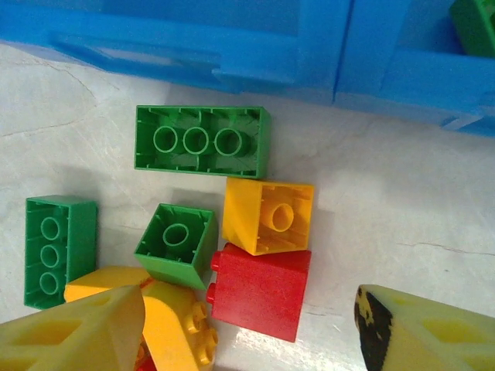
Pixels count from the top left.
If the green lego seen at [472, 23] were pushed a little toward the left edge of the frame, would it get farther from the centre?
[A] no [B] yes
A
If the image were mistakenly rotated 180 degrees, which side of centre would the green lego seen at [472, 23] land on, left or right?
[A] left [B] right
A
